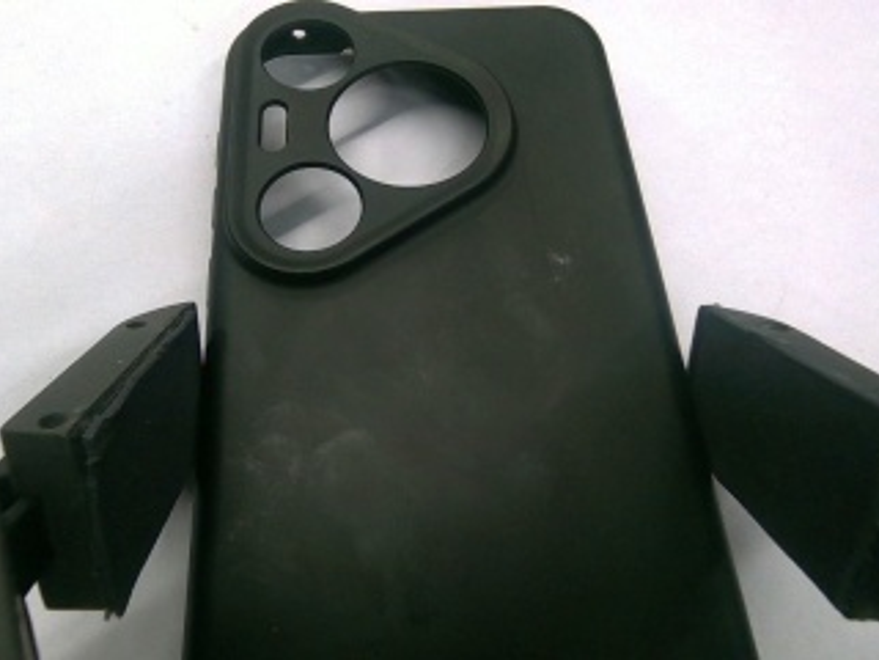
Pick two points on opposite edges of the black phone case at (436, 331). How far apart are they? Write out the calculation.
True size ~ 6.8 cm
Edges: (210, 331), (671, 331)
Size in pixels = 671 - 210 = 461 px
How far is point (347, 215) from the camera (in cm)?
10.9
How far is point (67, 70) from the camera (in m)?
0.13
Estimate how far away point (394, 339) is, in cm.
8.7
